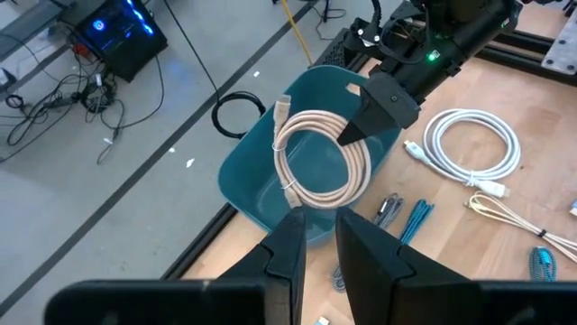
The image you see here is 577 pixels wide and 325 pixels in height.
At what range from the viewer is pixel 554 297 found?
1.39 inches

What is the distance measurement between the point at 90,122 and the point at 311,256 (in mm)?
2251

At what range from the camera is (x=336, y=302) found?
0.417 m

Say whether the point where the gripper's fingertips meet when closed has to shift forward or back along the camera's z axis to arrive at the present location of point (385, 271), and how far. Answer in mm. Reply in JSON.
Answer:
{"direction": "back", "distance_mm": 47}

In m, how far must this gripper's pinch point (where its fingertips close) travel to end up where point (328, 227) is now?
0.369

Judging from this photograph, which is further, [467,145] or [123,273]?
[123,273]

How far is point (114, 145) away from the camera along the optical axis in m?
1.911

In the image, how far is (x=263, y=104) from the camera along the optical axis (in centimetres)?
179.6

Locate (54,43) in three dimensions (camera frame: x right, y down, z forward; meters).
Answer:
(-1.871, -0.962, 2.285)

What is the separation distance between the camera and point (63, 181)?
74.02 inches

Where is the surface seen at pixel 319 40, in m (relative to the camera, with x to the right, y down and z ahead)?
(0.192, -0.840, 1.954)

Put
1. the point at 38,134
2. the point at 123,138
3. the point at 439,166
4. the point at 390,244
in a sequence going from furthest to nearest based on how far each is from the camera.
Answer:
the point at 38,134 > the point at 123,138 > the point at 439,166 > the point at 390,244

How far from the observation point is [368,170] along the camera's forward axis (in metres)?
0.367

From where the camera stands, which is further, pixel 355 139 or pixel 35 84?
pixel 35 84

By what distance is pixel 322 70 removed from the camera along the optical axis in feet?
1.605

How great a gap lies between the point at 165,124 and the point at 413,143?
5.700 ft

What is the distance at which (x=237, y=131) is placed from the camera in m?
1.701

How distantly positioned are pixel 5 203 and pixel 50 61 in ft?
3.916

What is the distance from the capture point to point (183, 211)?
1.545m

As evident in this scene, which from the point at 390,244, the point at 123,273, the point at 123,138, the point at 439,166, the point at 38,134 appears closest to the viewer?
the point at 390,244

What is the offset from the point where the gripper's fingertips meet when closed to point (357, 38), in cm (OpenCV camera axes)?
(5.9, -15.1, 19.3)

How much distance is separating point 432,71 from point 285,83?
1622mm

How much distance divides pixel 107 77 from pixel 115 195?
3.584 feet

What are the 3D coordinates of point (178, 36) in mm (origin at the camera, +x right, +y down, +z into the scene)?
(-900, -1036, 2332)

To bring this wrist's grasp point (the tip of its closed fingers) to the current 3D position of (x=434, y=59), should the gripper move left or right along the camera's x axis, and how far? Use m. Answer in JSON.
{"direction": "right", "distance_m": 0.128}

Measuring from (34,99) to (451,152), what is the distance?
3090 mm

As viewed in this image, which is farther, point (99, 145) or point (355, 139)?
point (99, 145)
